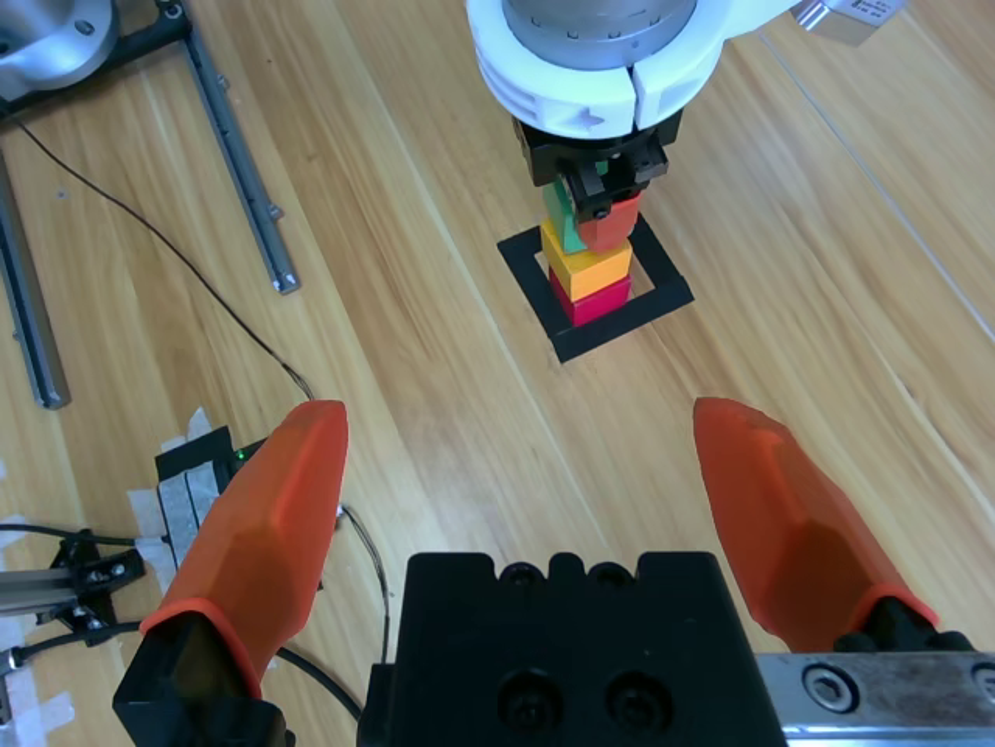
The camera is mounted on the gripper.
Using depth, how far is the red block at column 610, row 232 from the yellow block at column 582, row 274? About 4.5 cm
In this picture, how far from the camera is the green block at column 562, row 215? About 31.5 cm
